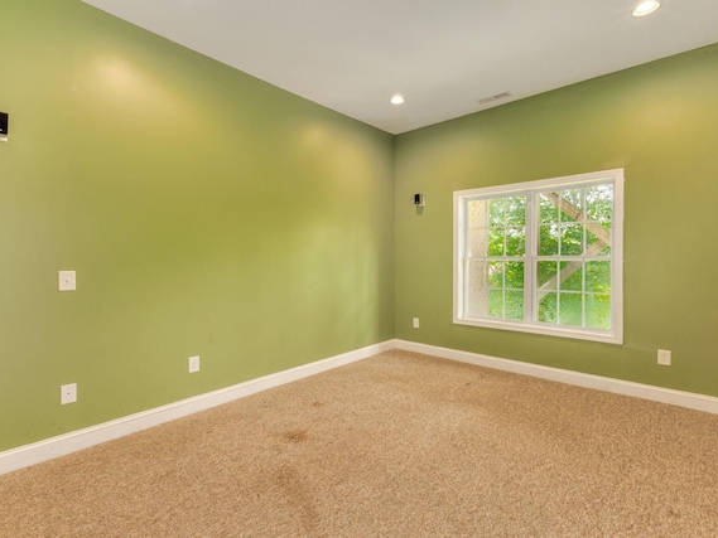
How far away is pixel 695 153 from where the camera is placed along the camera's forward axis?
9.08ft

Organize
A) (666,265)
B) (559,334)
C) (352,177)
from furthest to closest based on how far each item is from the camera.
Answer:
1. (352,177)
2. (559,334)
3. (666,265)

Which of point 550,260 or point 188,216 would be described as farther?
point 550,260

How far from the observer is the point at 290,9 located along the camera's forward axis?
228 centimetres

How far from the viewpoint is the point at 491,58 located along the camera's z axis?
2.84 metres

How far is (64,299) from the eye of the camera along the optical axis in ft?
7.16

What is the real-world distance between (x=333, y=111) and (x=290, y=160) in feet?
2.82

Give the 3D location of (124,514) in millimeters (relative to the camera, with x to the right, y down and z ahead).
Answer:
(-1085, 1136, 1647)

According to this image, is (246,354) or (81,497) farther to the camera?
(246,354)

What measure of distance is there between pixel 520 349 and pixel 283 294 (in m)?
2.47

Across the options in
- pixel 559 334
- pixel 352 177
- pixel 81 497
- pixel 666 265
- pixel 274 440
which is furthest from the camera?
pixel 352 177

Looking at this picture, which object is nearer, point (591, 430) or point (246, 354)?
point (591, 430)

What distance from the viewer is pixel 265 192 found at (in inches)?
128

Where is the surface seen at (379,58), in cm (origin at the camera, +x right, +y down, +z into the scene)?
(16, -168, 284)

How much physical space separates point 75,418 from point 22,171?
4.96 feet

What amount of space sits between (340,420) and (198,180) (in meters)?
2.12

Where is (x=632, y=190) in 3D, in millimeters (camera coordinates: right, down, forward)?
(2315, -662, 3029)

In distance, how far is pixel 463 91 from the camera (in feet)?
11.2

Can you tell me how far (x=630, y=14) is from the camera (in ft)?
7.67

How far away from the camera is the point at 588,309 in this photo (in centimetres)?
336

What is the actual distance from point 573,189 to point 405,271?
2026 mm

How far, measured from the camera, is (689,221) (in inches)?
110

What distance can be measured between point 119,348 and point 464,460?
2329 mm
